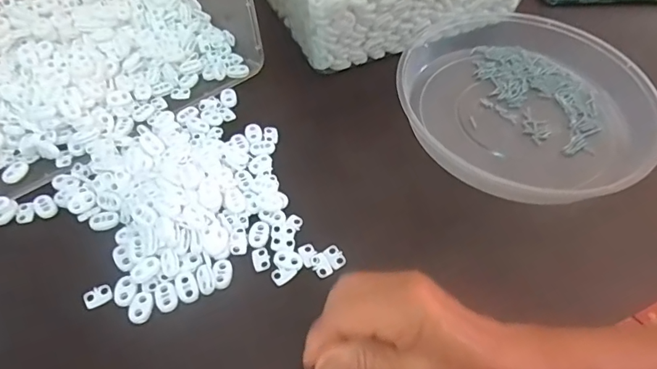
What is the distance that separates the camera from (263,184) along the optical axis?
1.289 feet

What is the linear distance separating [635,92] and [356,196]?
292 millimetres

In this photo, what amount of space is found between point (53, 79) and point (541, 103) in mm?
461

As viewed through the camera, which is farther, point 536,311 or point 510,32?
point 510,32

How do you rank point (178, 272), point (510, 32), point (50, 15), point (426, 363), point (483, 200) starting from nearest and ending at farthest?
point (426, 363) → point (178, 272) → point (483, 200) → point (50, 15) → point (510, 32)

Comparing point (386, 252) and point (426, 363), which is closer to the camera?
point (426, 363)

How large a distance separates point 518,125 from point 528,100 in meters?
0.036

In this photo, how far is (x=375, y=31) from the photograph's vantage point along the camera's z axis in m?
0.470

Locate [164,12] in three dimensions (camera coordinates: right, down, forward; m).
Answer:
(-0.170, -0.179, 0.488)

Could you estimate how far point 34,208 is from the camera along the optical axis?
15.05 inches

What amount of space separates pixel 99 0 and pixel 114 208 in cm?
22.9

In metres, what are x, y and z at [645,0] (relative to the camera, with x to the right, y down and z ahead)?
(0.390, -0.226, 0.579)

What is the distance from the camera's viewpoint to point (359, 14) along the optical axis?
44.2 cm

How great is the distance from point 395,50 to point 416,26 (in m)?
0.033

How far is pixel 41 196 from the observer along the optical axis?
1.271ft

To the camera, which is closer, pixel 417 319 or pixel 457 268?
pixel 417 319

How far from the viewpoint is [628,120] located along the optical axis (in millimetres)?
447

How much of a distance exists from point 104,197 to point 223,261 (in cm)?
11.6

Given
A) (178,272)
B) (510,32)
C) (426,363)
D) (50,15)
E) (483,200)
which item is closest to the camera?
(426,363)

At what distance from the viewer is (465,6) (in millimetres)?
502

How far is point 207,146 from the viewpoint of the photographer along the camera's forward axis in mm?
415

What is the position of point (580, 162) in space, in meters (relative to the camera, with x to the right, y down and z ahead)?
(0.228, -0.020, 0.426)

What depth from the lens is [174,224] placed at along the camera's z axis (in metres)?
0.358
